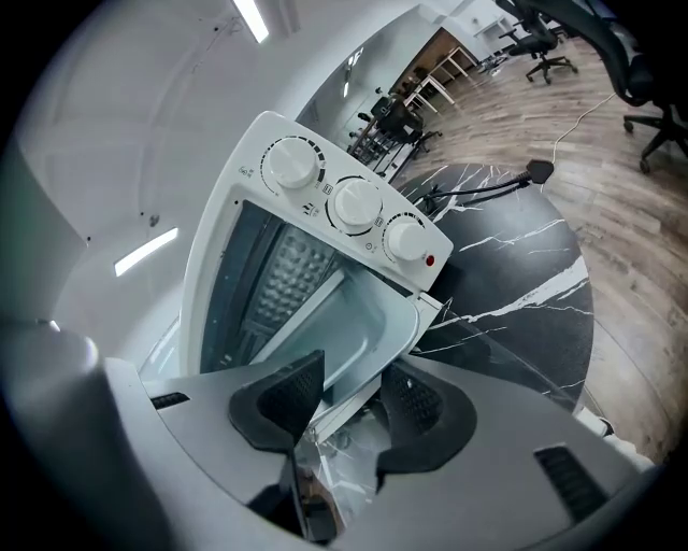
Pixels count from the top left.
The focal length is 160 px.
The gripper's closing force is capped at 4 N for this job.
Question: How far away does the white toaster oven at (x=334, y=203) sit from the point where this was shot?
Answer: In camera coordinates, the white toaster oven at (x=334, y=203) has a depth of 0.129 metres.

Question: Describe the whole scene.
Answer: A white countertop oven with three knobs stands open on a round, dark table with white veining, with a tray at its opening. Gripper jaws reach in from the bottom of the view. Behind them is an office-like room with a wood-look floor, black swivel chairs, desks and bright ceiling lights.

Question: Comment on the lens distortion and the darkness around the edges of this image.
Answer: The view is strongly curved like a fisheye shot, and the corners fade to black.

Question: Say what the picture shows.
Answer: A gripper with black fingers is in front of an open white toaster oven on a round black marbled table.

Question: Tell me the distance from the camera to the surface at (x=457, y=145).
Answer: The estimated depth of the surface at (x=457, y=145) from the camera is 1.422 metres.

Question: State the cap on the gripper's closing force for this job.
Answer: The closing force is capped at 4 N.

Question: How much farther from the camera is the surface at (x=246, y=214) than the surface at (x=237, y=179)?
Answer: From the viewpoint, the surface at (x=246, y=214) is farther than the surface at (x=237, y=179) by approximately 0.034 metres.

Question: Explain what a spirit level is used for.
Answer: A spirit level is used to check whether a surface is truly horizontal or vertical.

